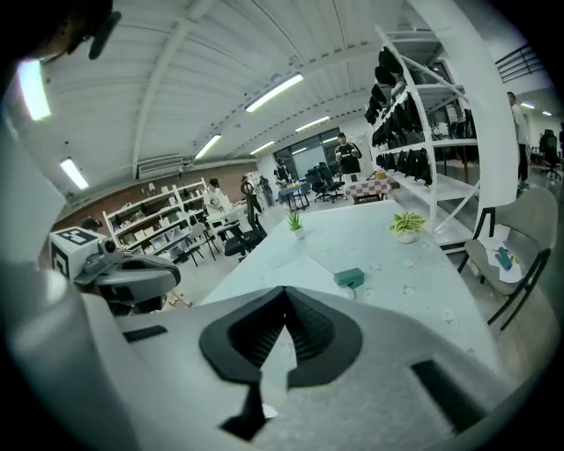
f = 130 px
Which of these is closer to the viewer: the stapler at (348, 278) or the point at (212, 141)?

The stapler at (348, 278).

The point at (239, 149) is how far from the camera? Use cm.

About 457.9cm.

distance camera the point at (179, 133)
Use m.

About 2.251m.

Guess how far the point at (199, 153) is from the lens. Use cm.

About 310.6cm.

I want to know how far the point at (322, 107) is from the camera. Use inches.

About 128.3in.

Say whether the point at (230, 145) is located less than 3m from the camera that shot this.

No.

